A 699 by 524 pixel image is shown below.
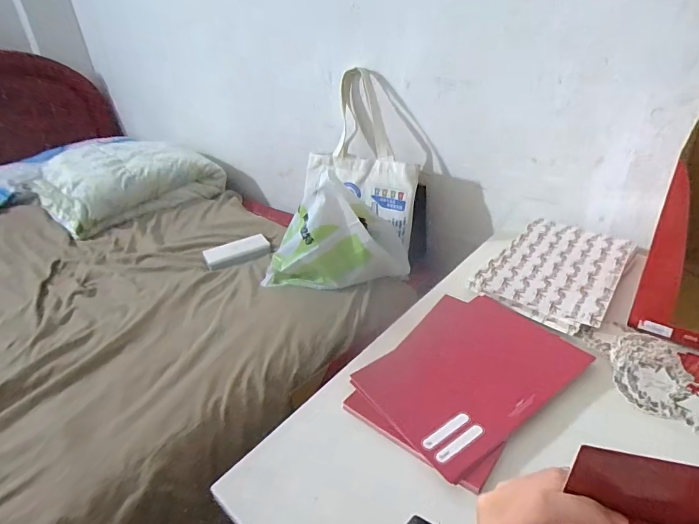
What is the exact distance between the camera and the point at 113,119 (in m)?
2.065

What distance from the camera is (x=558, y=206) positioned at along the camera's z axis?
0.823 metres

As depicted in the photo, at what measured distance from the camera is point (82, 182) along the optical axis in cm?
129.7

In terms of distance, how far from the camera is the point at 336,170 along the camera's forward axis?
99.8 centimetres

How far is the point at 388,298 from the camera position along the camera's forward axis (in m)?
0.879

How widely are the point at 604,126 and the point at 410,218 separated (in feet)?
1.340

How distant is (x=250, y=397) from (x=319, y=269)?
316 millimetres

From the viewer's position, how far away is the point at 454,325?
0.596 metres

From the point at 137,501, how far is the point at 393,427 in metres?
0.388

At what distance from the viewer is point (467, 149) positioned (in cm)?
90.4

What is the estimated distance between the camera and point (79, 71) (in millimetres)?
1804

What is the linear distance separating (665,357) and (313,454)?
1.483ft

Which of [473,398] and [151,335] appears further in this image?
[151,335]

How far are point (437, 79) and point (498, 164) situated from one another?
8.99 inches

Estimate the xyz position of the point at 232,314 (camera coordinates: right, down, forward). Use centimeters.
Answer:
(-25.2, 11.4, 87.2)

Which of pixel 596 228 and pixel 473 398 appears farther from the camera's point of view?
pixel 596 228

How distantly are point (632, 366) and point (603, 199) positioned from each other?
0.381 meters

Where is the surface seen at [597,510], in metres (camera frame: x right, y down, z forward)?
(0.125, 0.126, 0.204)

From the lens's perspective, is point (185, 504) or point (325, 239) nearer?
point (185, 504)

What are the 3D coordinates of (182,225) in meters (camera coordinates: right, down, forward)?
(-0.530, -0.115, 1.285)

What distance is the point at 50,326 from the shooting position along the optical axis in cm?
85.6

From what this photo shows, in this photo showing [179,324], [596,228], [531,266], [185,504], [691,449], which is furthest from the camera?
[179,324]

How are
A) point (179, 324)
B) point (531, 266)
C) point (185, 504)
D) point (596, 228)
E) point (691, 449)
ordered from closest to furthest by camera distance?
point (691, 449)
point (185, 504)
point (531, 266)
point (596, 228)
point (179, 324)
